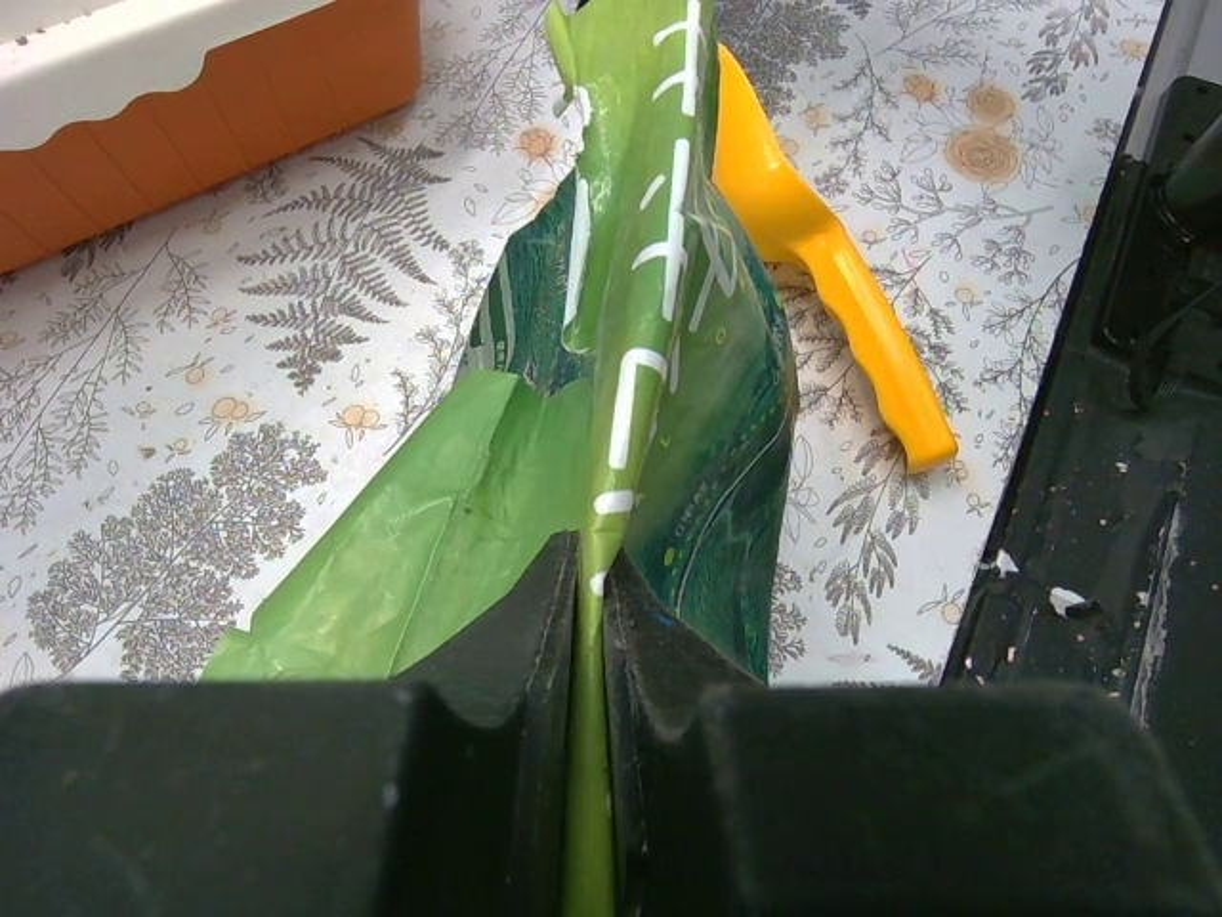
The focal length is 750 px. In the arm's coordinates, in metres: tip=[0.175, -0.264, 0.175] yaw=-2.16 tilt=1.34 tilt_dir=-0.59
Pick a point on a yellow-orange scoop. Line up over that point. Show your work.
Yellow-orange scoop: at (787, 220)
Spot straight below the gripper: (589, 556)
Offset right in the image ~ 0.086 m
Offset up in the image ~ 0.192 m
Image right, in the arm's axes = (cos(yaw), sin(yaw)) = (cos(-2.16), sin(-2.16)) = (-0.556, -0.831)
Image up, in the arm's axes = (-sin(yaw), cos(yaw)) = (0.831, -0.556)
Move = offset right * image right + offset up * image up = 0.086 * (-0.556, -0.831) + 0.192 * (0.831, -0.556) = (0.112, -0.178) m
Target = tip + move = (0.175, -0.264) + (0.112, -0.178) = (0.287, -0.442) m
Distance to move = sqrt(0.112**2 + (-0.178)**2) = 0.210 m
Already lined up (within 0.02 m)? 0.210 >= 0.02, so no
